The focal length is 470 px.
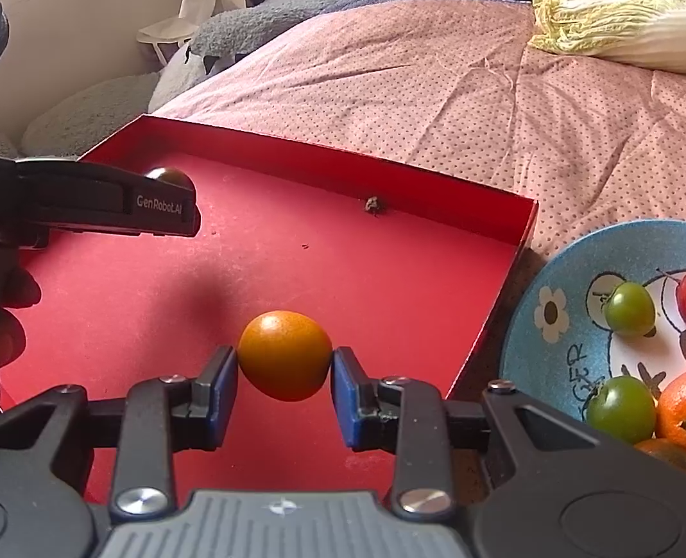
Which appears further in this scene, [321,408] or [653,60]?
[653,60]

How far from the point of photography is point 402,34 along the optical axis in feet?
1.546

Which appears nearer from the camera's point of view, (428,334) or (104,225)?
(104,225)

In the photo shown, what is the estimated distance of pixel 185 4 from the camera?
1038 millimetres

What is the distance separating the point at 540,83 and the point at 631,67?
11.1cm

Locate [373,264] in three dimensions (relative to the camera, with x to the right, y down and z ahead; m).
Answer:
(0.017, -0.008, 0.266)

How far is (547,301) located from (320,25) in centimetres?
46.0

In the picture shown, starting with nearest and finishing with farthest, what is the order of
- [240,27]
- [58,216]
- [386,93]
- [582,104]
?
[58,216], [582,104], [386,93], [240,27]

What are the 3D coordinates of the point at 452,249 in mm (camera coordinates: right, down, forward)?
(62, -16, 265)

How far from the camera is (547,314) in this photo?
0.218m

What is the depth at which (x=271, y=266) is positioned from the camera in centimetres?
27.7

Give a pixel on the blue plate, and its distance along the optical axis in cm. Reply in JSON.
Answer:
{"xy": [562, 280], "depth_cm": 22.4}

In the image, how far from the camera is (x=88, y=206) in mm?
136

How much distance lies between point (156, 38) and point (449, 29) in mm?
1052

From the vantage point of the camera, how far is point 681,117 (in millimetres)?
310

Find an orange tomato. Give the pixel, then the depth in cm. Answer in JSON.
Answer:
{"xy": [285, 364], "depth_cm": 12.5}

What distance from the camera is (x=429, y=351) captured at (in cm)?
22.4

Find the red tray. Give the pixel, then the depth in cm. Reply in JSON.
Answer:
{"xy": [425, 287], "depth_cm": 25.0}

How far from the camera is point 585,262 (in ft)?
0.747

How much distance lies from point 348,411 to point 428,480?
40 mm
